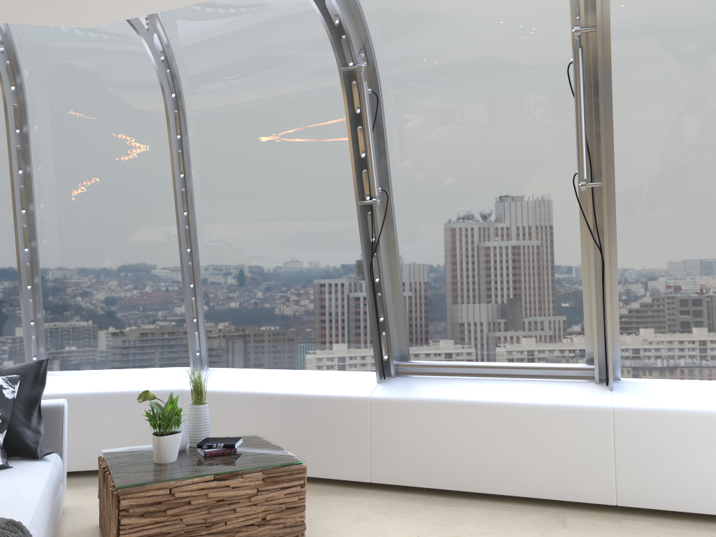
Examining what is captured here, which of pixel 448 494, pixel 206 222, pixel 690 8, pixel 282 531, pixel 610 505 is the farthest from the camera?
pixel 206 222

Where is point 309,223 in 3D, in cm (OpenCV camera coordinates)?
(-37, -34, 468)

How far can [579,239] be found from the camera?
4039mm

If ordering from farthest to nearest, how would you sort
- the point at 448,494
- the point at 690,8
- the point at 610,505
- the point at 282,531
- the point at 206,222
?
the point at 206,222 > the point at 448,494 > the point at 610,505 > the point at 690,8 > the point at 282,531

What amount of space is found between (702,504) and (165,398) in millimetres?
3665

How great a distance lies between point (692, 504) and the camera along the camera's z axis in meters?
3.51

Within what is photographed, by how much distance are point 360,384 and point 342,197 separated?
1.36 meters

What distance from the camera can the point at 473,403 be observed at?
3989mm

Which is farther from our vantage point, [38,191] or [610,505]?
[38,191]

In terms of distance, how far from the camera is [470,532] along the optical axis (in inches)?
134

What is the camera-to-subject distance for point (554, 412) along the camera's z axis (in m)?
3.80

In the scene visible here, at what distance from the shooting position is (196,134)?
483 centimetres

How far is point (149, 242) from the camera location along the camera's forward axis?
5028 millimetres

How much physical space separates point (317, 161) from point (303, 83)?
0.56m

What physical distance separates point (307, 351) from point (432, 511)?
65.9 inches

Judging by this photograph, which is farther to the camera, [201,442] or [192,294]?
[192,294]

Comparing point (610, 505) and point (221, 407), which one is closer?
point (610, 505)

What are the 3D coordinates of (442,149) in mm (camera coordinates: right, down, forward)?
(576, -804, 4205)

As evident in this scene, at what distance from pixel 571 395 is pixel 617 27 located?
7.33 ft

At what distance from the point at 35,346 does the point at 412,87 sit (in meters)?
3.58

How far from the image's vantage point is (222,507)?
3.12 m

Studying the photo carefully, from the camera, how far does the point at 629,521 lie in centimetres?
354

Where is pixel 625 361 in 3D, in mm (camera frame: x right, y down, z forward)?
(1778, 620, 4121)
